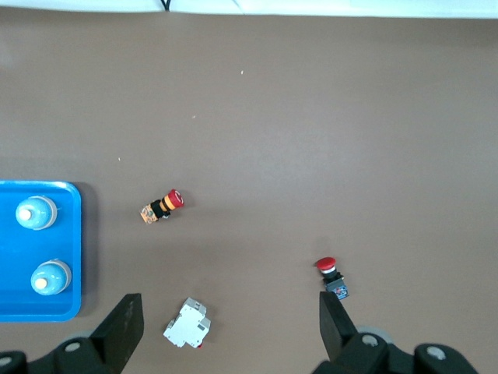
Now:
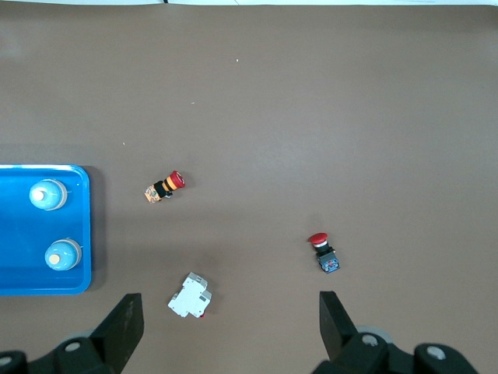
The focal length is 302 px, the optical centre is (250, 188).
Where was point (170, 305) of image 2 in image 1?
[165, 334]
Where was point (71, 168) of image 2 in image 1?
[62, 185]
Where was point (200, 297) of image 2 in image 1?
[198, 325]
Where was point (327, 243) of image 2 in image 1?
[335, 269]
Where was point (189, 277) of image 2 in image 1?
[187, 304]
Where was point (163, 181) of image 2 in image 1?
[160, 201]
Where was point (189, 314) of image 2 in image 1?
[186, 344]
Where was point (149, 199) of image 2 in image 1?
[145, 220]
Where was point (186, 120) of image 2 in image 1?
[186, 135]
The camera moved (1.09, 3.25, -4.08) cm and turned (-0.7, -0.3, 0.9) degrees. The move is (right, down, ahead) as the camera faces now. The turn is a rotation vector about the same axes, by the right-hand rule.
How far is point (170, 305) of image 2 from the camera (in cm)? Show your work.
In image 1: (165, 334)
Lens distortion: small
Without the rotation = (165, 334) rotated by (0.7, 0.3, -0.9) degrees = (169, 331)
Disparity in y = 331 - 305 = 26 px
Pixels from centre = 331 - 188 = 143 px
Depth = (focal length × move down - pixels from centre × move ahead) / disparity = (302 × 3.25 - 143 × (-4.08)) / 26 = (981.5 - (-583.44)) / 26 = 1564.94 / 26 = 60.2 cm
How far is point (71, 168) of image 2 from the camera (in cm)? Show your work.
In image 1: (62, 185)
Lens distortion: small
Without the rotation = (62, 185) rotated by (0.7, 0.3, -0.9) degrees = (64, 184)
Disparity in y = 184 - 168 = 16 px
Pixels from centre = 184 - 188 = -4 px
Depth = (focal length × move down - pixels from centre × move ahead) / disparity = (302 × 3.25 - (-4) × (-4.08)) / 16 = (981.5 - 16.32) / 16 = 965.18 / 16 = 60.3 cm
